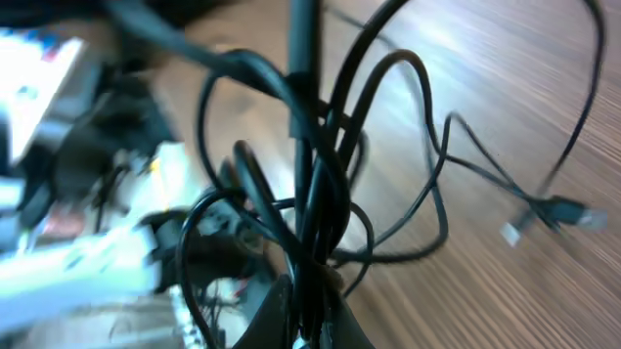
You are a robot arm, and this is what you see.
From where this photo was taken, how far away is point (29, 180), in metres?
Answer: About 2.002 m
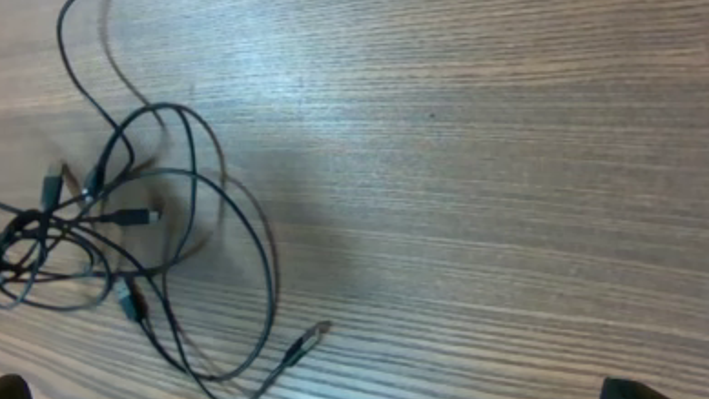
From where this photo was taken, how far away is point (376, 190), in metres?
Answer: About 0.349 m
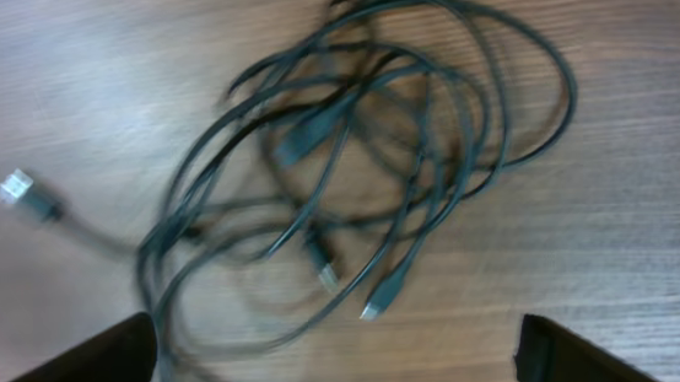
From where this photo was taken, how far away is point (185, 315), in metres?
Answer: About 0.235 m
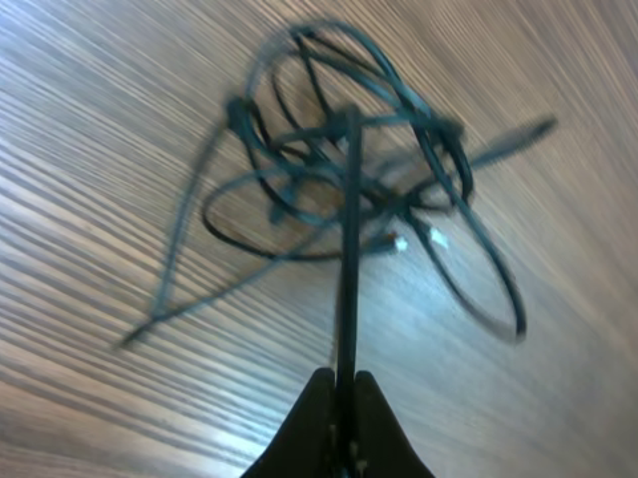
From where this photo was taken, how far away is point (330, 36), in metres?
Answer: About 0.227 m
